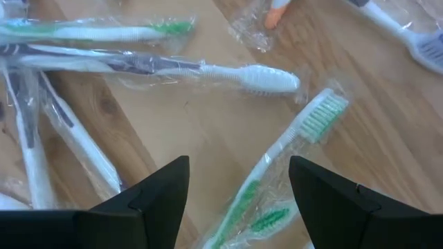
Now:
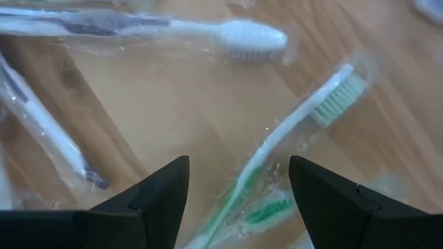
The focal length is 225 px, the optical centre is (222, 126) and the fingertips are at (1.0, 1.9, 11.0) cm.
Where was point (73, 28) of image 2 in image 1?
[116, 68]
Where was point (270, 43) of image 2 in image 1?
[285, 86]
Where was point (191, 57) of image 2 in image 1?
[214, 93]
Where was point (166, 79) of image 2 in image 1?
[191, 109]
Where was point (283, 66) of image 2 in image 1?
[296, 104]
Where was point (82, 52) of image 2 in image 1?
[120, 85]
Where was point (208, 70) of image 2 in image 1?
[228, 104]
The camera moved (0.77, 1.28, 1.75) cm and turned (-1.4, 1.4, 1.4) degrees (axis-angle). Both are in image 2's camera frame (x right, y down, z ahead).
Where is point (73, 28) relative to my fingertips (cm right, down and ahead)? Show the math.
Same point in image 1: (116, 68)
Lens distortion: small
Without the rotation = (116, 68) rotated by (1.4, -1.4, -1.4) degrees = (107, 64)
Parallax in y = 64 − 28 = 36 px
Pixels from centre = 64 − 126 = -62 px
Depth = (focal length × move down − pixels from centre × move ahead) ÷ parallax = (225 × 1.28 − (-62) × 1.75) ÷ 36 = (288 − (-108.5)) ÷ 36 = 396.5 ÷ 36 = 11.0 cm
Right of the camera ≈ -7.4 cm
Down from the camera ≈ -4.9 cm
Offset = (right, down, depth) − fingertips = (-7.4, -4.9, 11.0) − (1.0, 1.9, 11.0) = (-8.4, -6.8, 0.0) cm
Would closing now pinch that exact spot? no
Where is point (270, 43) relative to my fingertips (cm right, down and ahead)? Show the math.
Same point in image 1: (285, 86)
Lens distortion: small
Without the rotation = (285, 86) rotated by (1.4, -1.4, -1.4) degrees = (278, 79)
Parallax in y = 79 − 43 = 36 px
Pixels from centre = 79 − 126 = -47 px
Depth = (focal length × move down − pixels from centre × move ahead) ÷ parallax = (225 × 1.28 − (-47) × 1.75) ÷ 36 = (288 − (-82.25)) ÷ 36 = 370.25 ÷ 36 = 10.3 cm
Right of the camera = (x − centre x) × depth ÷ focal length = (270 − 222) × 10.3 ÷ 225 = 2.2 cm
Down from the camera = (y − centre y) × depth ÷ focal length = (43 − 126) × 10.3 ÷ 225 = -3.8 cm
Offset = (right, down, depth) − fingertips = (2.2, -3.8, 10.3) − (1.0, 1.9, 11.0) = (1.2, -5.7, -0.7) cm
Would closing now pinch that exact spot? no
